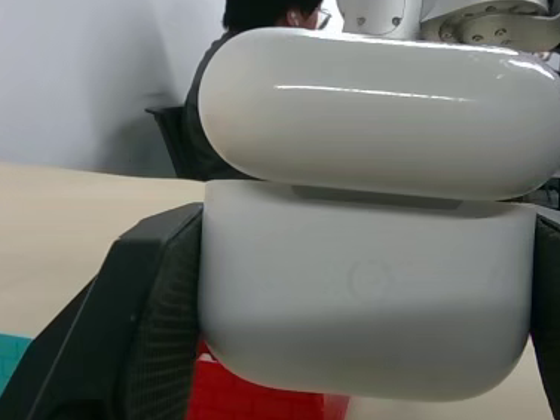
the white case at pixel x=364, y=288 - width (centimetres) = 3
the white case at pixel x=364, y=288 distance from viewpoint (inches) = 3
